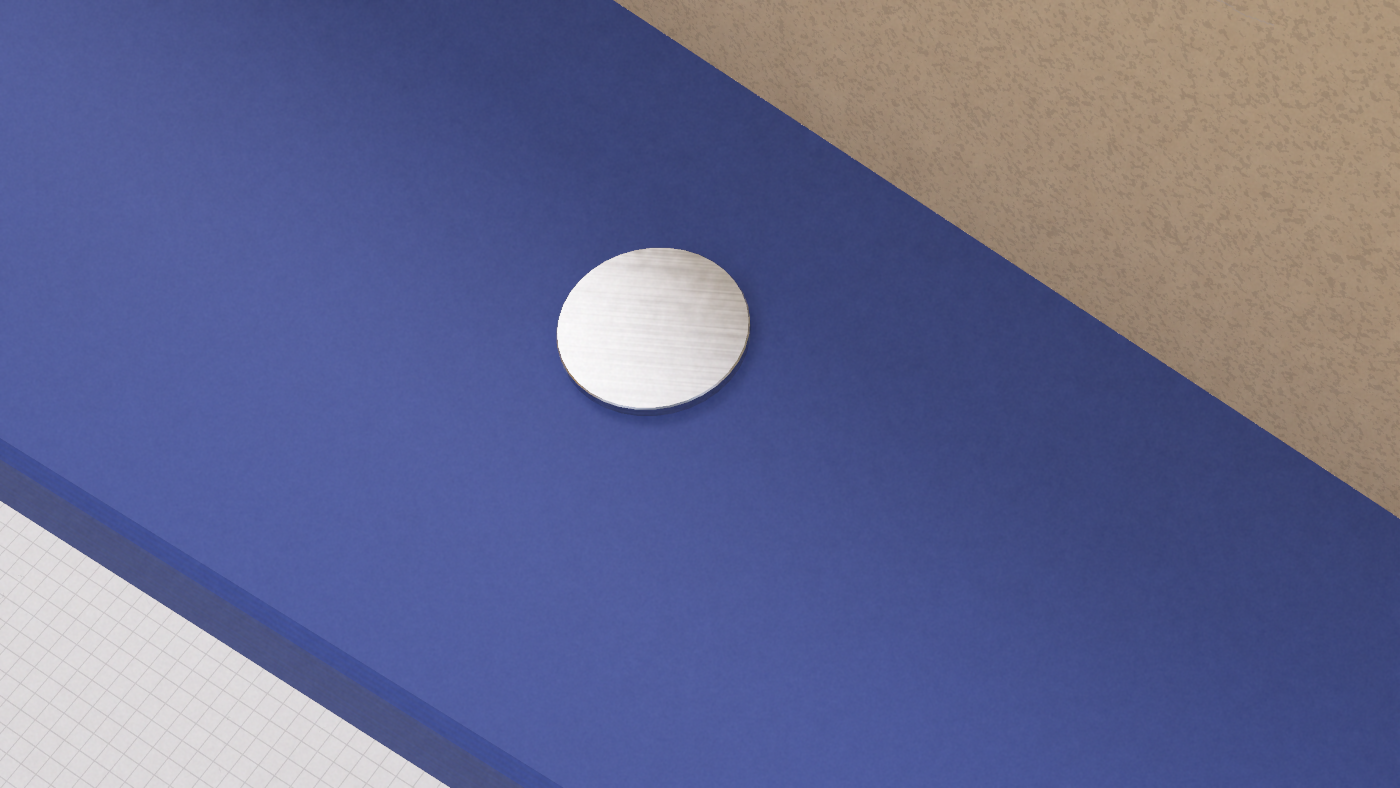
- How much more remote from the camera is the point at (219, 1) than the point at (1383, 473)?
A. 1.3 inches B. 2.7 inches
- B
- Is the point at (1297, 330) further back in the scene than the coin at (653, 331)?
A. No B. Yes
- A
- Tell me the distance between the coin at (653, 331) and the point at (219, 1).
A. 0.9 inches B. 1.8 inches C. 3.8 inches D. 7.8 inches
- C
